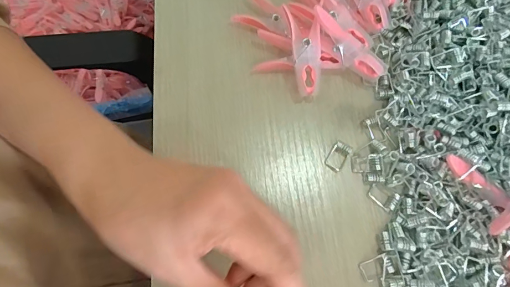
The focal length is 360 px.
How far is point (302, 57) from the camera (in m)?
0.296
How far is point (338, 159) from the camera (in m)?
0.284
